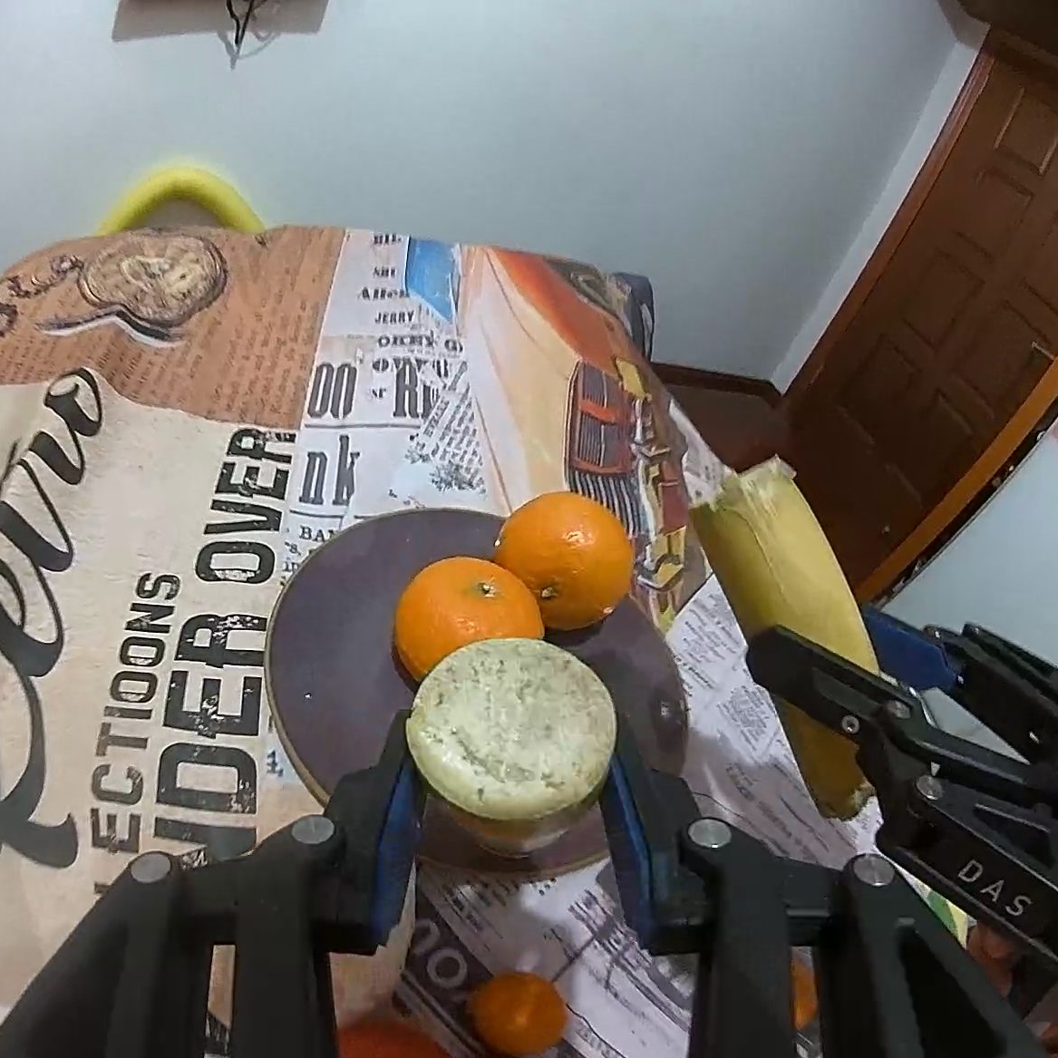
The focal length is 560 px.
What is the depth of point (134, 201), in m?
0.701
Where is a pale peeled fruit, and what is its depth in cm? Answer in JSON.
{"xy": [511, 722], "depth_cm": 10.5}
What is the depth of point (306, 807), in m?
0.192
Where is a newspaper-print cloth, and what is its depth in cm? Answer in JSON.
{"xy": [43, 554], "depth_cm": 20.1}
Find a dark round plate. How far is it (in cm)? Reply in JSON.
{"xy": [340, 685], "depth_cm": 22.2}
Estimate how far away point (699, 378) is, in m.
1.874
